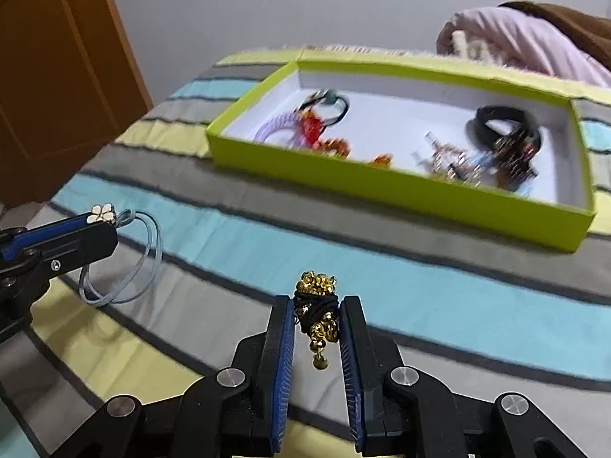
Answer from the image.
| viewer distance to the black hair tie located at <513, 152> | 21.0 cm |
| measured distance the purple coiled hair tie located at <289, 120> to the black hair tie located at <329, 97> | 5.1 cm |
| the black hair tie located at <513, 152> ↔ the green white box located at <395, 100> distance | 14.7 cm |
